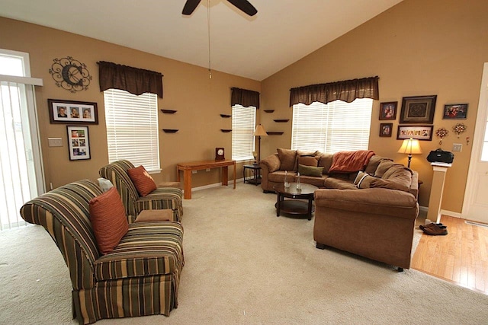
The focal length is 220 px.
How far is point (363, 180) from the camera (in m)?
2.539
